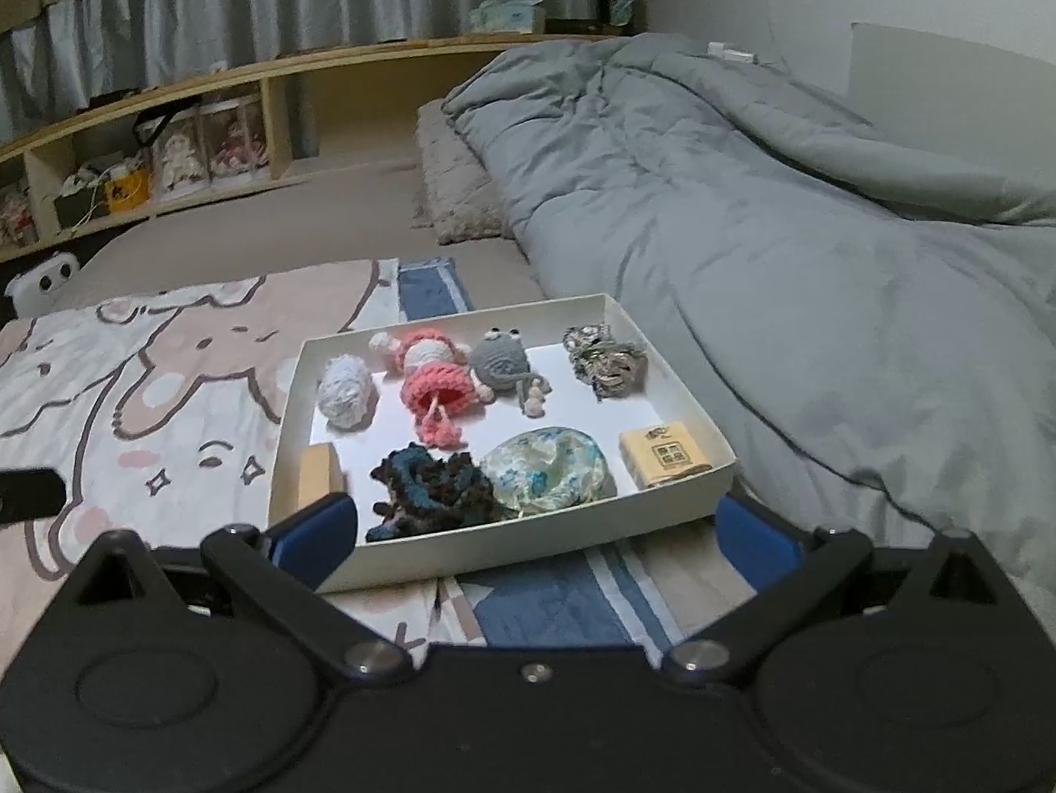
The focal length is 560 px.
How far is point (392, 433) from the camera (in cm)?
46.7
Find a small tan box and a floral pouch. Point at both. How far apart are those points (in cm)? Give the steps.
Small tan box: at (669, 453), depth ≈ 39.8 cm
Floral pouch: at (549, 465), depth ≈ 38.9 cm
Offset across the image ≈ 8.8 cm
Depth offset = 39.8 - 38.9 = 0.9 cm
Distance = √(offset across the image² + depth offset²) = √(8.8² + 0.9²) = 8.8 cm
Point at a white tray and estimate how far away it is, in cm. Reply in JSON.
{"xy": [500, 547], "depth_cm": 33.4}
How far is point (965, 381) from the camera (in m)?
0.279
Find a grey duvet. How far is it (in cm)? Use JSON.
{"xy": [830, 288], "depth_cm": 39.5}
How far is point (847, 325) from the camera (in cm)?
35.8
